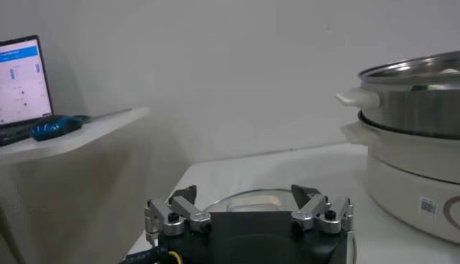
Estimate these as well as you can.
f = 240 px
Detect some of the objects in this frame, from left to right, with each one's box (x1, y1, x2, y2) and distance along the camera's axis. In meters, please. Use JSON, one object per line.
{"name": "black laptop", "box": [0, 36, 53, 146], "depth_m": 0.674}
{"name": "blue computer mouse", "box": [30, 115, 83, 141], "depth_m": 0.421}
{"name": "glass lid", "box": [205, 189, 298, 212], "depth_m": 0.358}
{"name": "white electric steamer pot", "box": [336, 52, 460, 243], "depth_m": 0.295}
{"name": "glass lid", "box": [359, 52, 460, 84], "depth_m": 0.436}

